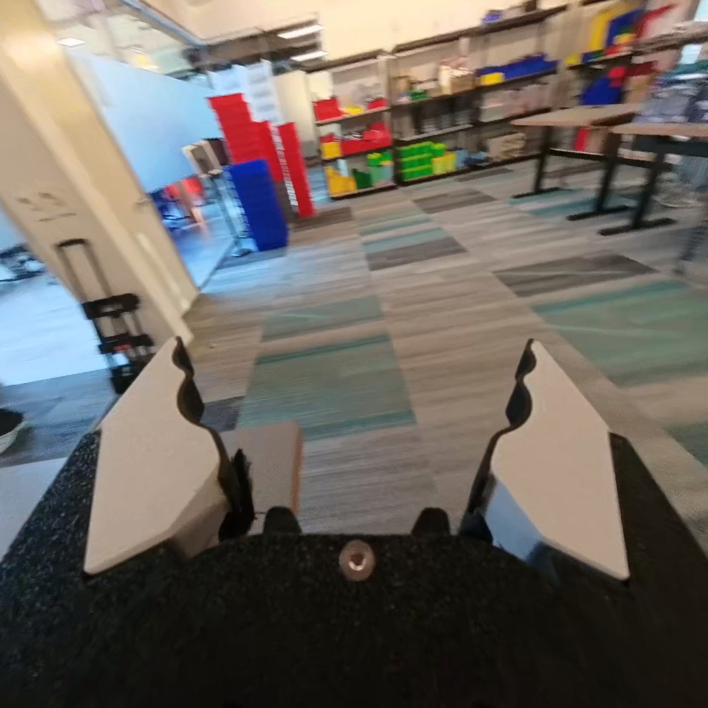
camera-to-spot at x=80, y=354 distance: 2.45 m
camera-to-spot at x=440, y=246 distance: 2.96 m
camera-to-spot at x=471, y=1 distance: 4.52 m
camera-to-spot at x=538, y=118 distance: 3.07 m
camera-to-spot at x=207, y=603 distance: 0.04 m
camera-to-spot at x=364, y=527 distance: 1.08 m
